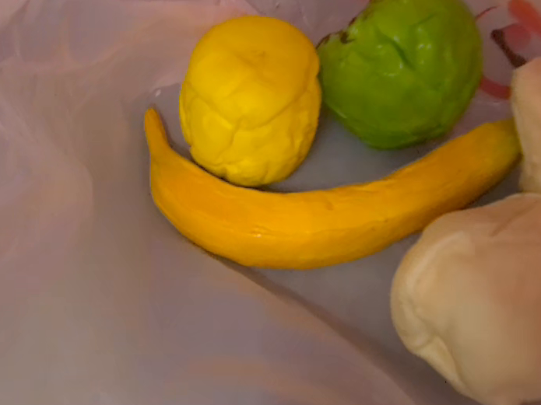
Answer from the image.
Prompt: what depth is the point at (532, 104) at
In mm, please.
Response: 251

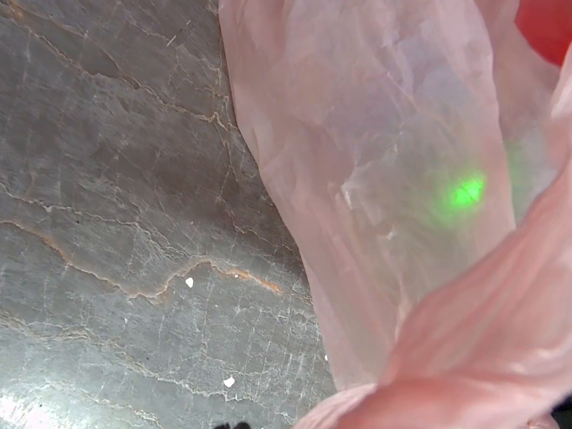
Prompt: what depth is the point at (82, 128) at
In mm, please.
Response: 191

